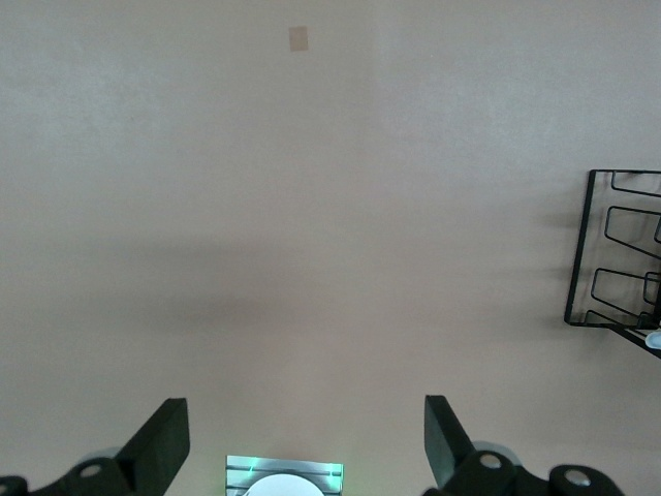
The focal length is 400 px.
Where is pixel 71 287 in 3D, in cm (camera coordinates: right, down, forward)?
(-40.0, 5.4, 60.5)

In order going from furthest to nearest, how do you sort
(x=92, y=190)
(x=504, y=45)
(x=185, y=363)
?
(x=185, y=363) → (x=92, y=190) → (x=504, y=45)

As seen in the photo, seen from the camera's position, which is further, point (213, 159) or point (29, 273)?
point (29, 273)

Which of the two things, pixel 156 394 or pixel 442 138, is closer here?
pixel 442 138

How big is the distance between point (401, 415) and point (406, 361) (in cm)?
9.5

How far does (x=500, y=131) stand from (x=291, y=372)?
465mm

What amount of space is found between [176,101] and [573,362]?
27.41 inches

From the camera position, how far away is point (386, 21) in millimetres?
517

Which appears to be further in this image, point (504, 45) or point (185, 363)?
point (185, 363)

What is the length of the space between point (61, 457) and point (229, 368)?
340 mm

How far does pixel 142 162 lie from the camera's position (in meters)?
0.564

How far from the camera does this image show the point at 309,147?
553 millimetres

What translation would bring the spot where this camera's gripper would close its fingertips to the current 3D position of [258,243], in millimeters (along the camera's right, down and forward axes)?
(-99, -76, 419)

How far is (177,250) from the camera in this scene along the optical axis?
0.589m

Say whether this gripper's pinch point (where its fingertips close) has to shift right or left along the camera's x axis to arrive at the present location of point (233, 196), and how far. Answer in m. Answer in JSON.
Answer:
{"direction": "left", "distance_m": 0.132}

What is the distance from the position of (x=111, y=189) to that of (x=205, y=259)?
0.167 meters

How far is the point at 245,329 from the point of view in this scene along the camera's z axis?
0.612 metres

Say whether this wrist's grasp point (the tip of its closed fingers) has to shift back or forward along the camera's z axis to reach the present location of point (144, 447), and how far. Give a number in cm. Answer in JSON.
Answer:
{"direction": "back", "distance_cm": 4.9}

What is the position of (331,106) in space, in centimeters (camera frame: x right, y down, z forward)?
(-0.4, -19.7, 54.2)

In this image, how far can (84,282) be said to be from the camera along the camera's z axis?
60.3cm

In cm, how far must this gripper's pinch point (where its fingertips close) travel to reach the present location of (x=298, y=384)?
48.9

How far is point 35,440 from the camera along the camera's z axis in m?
0.663

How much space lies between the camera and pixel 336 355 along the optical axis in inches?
24.28

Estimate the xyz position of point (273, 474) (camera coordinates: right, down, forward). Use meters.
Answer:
(-0.101, 0.371, 0.664)

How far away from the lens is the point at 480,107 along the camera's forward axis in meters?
0.537

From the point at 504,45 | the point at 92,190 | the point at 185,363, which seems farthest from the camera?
the point at 185,363

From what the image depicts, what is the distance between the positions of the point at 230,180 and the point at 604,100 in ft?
1.702
